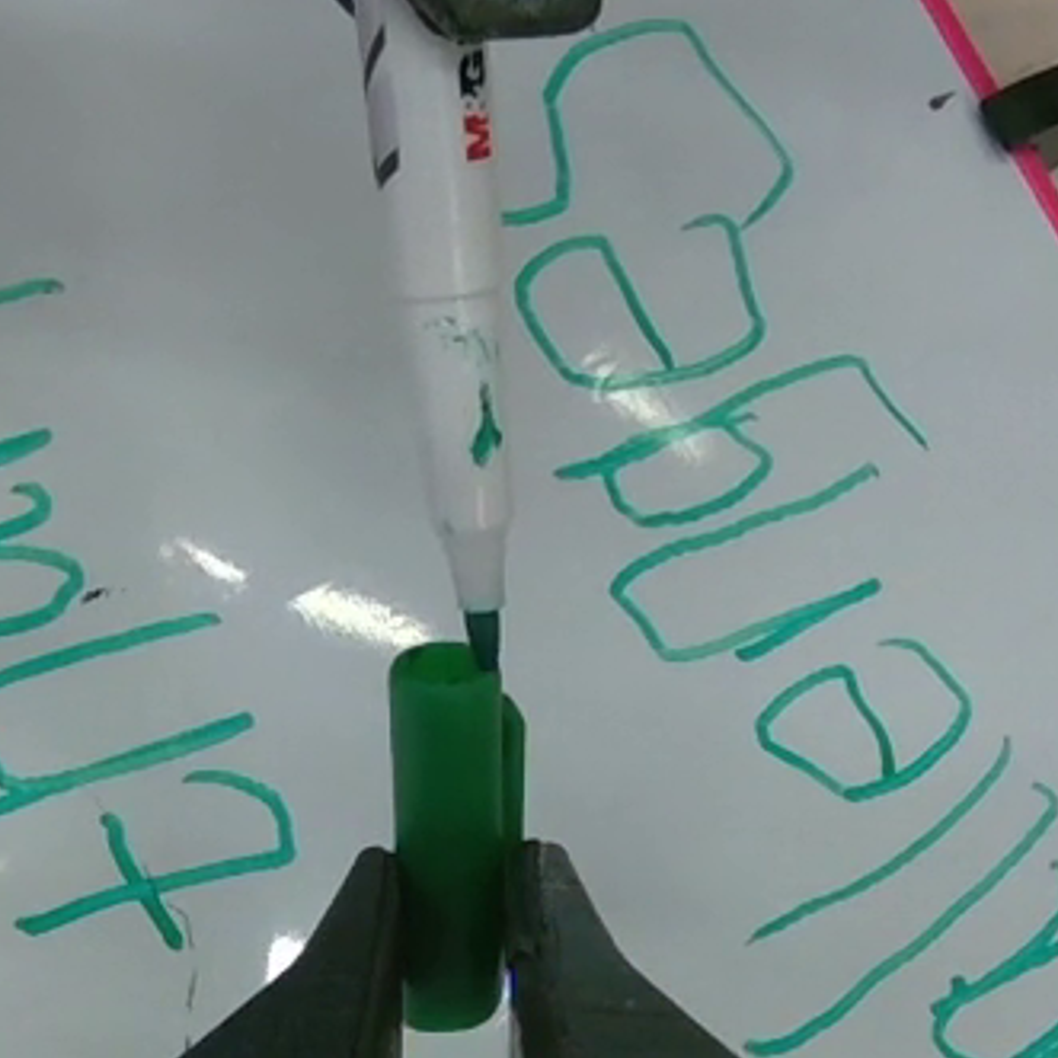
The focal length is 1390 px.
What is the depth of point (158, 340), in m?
0.24
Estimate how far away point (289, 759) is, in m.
0.24
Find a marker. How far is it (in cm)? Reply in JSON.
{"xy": [426, 75], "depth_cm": 10.5}
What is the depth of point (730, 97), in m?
0.29
